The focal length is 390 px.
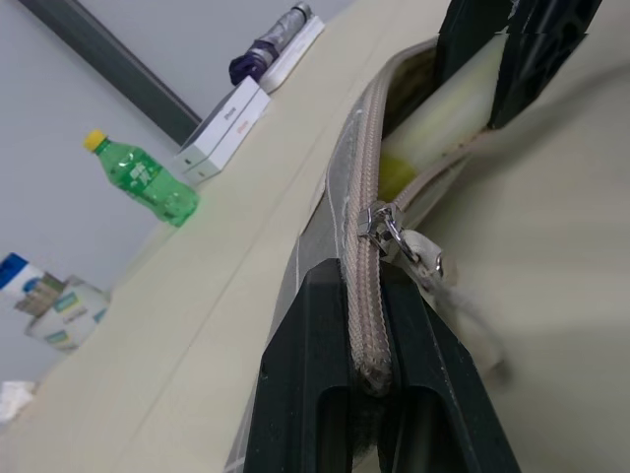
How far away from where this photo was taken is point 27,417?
451 millimetres

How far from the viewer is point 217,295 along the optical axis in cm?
30.9

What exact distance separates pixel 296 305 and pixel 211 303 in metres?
0.250

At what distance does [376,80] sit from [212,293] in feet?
0.758

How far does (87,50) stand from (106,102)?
0.355 ft

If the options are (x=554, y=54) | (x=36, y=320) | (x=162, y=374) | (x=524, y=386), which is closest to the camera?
(x=524, y=386)

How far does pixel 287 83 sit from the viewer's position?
2.057 feet

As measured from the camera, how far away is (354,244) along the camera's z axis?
0.079m

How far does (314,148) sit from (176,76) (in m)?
0.714

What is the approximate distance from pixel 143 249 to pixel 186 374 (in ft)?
1.242

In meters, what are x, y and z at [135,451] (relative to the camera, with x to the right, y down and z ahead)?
(-0.111, 0.133, 0.240)

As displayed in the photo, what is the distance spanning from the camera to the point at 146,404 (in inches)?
10.71

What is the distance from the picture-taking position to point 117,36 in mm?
855

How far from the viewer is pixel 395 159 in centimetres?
13.6

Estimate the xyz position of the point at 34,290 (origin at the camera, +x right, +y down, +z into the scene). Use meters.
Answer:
(-0.341, 0.063, 0.471)

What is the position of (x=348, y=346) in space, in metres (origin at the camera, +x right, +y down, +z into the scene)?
(0.006, 0.018, 0.064)

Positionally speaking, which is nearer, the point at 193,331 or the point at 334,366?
the point at 334,366

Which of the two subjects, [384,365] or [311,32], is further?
[311,32]

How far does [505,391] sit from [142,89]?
0.954 metres

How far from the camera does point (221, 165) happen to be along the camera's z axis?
55.7 centimetres

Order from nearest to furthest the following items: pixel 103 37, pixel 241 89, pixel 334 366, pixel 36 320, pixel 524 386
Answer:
pixel 334 366, pixel 524 386, pixel 36 320, pixel 241 89, pixel 103 37

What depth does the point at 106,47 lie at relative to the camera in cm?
82.2

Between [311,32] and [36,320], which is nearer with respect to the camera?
[36,320]
